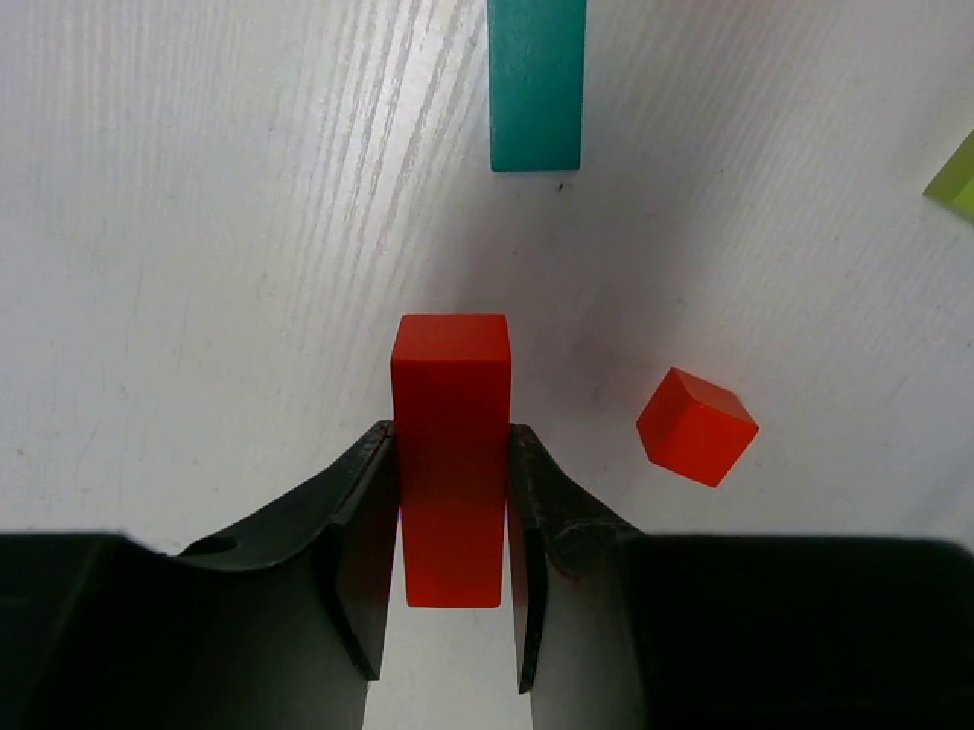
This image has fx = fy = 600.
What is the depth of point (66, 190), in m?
0.18
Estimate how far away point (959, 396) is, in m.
0.20
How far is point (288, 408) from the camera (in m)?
0.21
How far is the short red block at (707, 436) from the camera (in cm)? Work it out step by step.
Real span ≈ 3.2 cm
Endpoints: (651, 401), (738, 456)
Span in pixels = √((738 − 651)² + (456 − 401)²) = 103 px
Depth = focal length × real span ÷ span in pixels = 600 × 3.2 ÷ 103 = 18.6 cm
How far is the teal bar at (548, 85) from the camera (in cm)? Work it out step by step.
Real span ≈ 2.5 cm
Endpoints: (489, 85), (582, 85)
Span in pixels = 582 − 489 = 93 px
Depth = focal length × real span ÷ span in pixels = 600 × 2.5 ÷ 93 = 16.1 cm
